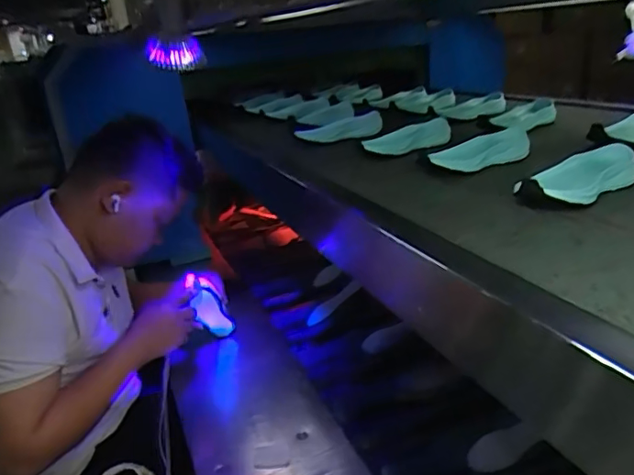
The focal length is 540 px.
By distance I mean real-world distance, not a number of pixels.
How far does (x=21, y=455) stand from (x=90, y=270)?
11.75 inches

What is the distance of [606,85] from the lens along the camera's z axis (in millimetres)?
1334

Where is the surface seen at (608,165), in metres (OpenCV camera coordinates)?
(0.343, -0.085, 0.617)

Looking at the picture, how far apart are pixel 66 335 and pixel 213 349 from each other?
327 millimetres

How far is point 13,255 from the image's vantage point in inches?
32.19

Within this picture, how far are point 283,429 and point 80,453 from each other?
0.367 m

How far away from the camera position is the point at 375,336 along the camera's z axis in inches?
46.07

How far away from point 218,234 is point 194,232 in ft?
1.129

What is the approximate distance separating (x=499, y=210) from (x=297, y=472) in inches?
19.26

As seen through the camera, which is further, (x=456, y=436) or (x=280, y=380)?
(x=280, y=380)

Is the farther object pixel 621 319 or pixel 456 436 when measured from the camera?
pixel 456 436

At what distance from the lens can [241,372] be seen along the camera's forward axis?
103.3 centimetres

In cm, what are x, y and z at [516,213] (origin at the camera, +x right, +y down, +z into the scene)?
(22.2, -2.7, 58.9)

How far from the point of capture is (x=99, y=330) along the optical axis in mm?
985

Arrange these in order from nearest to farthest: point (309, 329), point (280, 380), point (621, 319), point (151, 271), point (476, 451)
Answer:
1. point (621, 319)
2. point (476, 451)
3. point (280, 380)
4. point (309, 329)
5. point (151, 271)

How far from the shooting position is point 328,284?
143.2 centimetres

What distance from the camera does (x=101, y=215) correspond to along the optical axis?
3.053 feet

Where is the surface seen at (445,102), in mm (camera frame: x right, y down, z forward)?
(327, -344, 1355)

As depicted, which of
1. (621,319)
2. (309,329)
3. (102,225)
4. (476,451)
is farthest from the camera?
(309,329)

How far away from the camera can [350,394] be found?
103.9cm

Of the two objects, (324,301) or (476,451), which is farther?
(324,301)

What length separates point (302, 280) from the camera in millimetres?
1528

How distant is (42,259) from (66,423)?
0.253 metres
